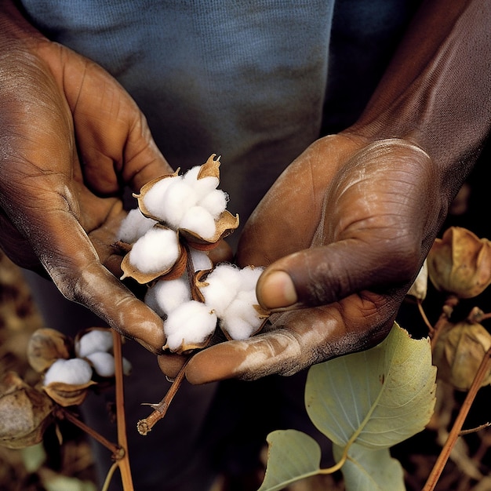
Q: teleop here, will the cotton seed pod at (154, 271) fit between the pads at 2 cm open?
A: No
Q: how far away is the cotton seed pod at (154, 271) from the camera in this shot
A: 41.4 cm
